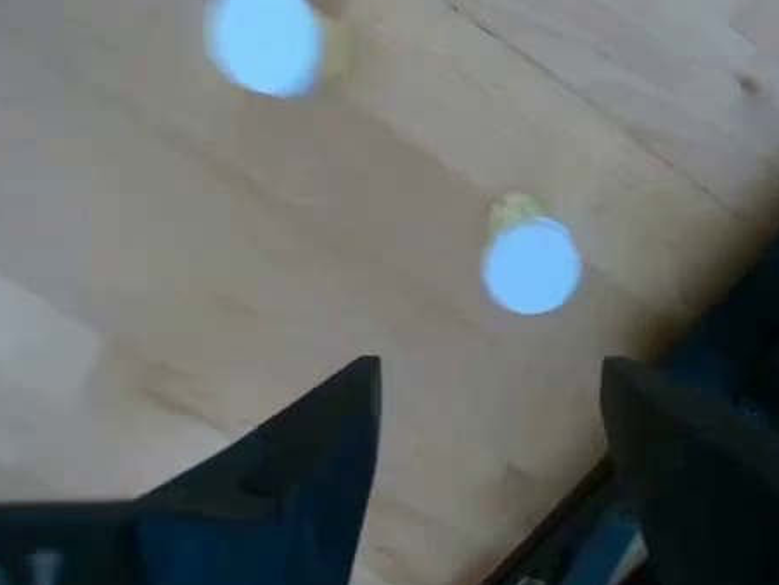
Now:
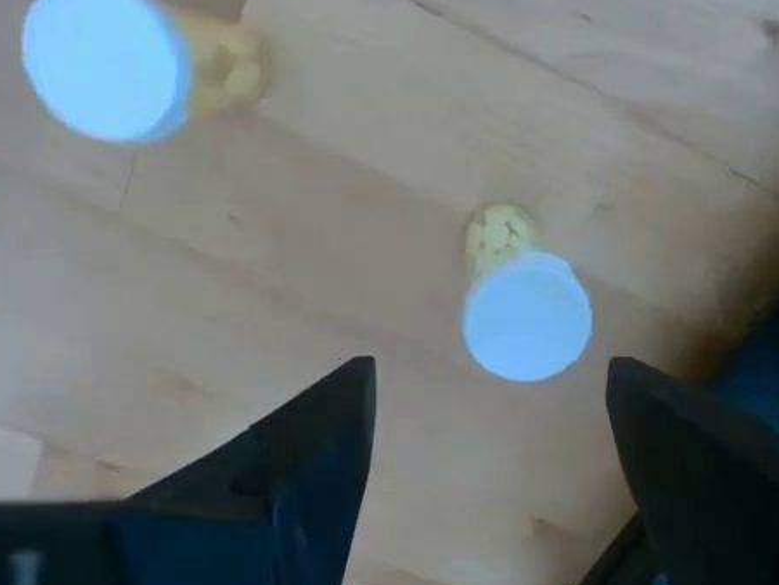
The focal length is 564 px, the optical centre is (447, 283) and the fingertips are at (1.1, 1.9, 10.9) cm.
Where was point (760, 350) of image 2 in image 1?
[704, 339]
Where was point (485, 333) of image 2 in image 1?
[501, 270]
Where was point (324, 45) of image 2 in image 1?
[403, 46]
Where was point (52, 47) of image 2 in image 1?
[237, 21]
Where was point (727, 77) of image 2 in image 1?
[708, 115]
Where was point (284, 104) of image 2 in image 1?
[365, 90]
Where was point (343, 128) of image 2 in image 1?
[406, 115]
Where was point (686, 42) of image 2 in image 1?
[680, 84]
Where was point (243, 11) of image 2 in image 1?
[344, 8]
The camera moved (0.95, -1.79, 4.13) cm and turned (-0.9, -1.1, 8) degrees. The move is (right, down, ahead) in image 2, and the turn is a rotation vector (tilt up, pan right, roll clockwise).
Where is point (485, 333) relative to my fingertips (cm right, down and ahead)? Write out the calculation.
In image 1: (501, 270)
Lens distortion: small
Corrected for the turn = (501, 270) rotated by (0.9, 1.1, -8) degrees = (509, 253)
Shift in y = 253 − 333 = -80 px
Pixels from centre = 253 − 283 = -30 px
Depth = (focal length × move down − pixels from centre × move ahead) ÷ shift = (564 × (-1.79) − (-30) × 4.13) ÷ (-80) = (-1009.56 − (-123.9)) ÷ (-80) = -885.66 ÷ (-80) = 11.1 cm
Right of the camera = (x − centre x) × depth ÷ focal length = (485 − 447) × 11.1 ÷ 564 = 0.7 cm
Down from the camera = (y − centre y) × depth ÷ focal length = (333 − 283) × 11.1 ÷ 564 = 1.0 cm
From the fingertips = (right, down, depth) − fingertips = (0.7, 1.0, 11.1) − (1.1, 1.9, 10.9) = (-0.4, -0.9, 0.2) cm
Between the fingers? yes
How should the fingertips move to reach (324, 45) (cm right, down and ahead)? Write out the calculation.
In image 1: (403, 46)
Lens distortion: small
Corrected for the turn = (403, 46) rotated by (0.9, 1.1, -8) degrees = (380, 44)
Shift in x = 380 − 324 = 56 px
Pixels from centre = 380 − 447 = -67 px
Depth = (focal length × move right − pixels from centre × move ahead) ÷ shift = (564 × 0.95 − (-67) × 4.13) ÷ 56 = (535.8 − (-276.71)) ÷ 56 = 812.51 ÷ 56 = 14.5 cm
Right of the camera = (x − centre x) × depth ÷ focal length = (324 − 447) × 14.5 ÷ 564 = -3.2 cm
Down from the camera = (y − centre y) × depth ÷ focal length = (45 − 283) × 14.5 ÷ 564 = -6.1 cm
From the fingertips = (right, down, depth) − fingertips = (-3.2, -6.1, 14.5) − (1.1, 1.9, 10.9) = (-4.3, -8.0, 3.6) cm
Between the fingers? no
